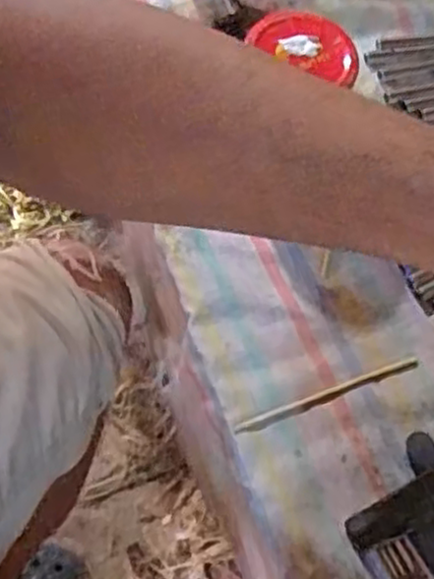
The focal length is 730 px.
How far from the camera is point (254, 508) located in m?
0.40

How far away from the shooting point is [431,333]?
0.44 meters

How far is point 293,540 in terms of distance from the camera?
395mm

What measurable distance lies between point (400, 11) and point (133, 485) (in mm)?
632

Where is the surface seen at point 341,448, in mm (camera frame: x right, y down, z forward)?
(67, 85, 414)

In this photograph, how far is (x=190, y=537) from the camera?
0.85 meters

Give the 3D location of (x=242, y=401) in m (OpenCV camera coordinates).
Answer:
(0.014, 0.061, 0.417)

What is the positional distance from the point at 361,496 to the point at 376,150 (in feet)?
0.75

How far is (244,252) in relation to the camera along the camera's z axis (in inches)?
17.65

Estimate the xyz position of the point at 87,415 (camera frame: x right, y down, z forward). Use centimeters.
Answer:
(-9.1, 8.7, 52.7)

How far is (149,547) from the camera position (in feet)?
2.89

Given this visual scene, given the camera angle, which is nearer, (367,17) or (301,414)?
(301,414)

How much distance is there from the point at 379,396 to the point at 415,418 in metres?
0.02

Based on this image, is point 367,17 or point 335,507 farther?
point 367,17

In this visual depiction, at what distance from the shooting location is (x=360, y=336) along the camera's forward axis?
43.4 centimetres

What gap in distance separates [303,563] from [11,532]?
0.21 m

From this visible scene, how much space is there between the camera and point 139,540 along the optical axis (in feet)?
2.90

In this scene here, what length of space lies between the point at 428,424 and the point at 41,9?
1.004 feet

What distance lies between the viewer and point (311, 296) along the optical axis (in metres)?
0.44

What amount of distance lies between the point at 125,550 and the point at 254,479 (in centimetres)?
53.0
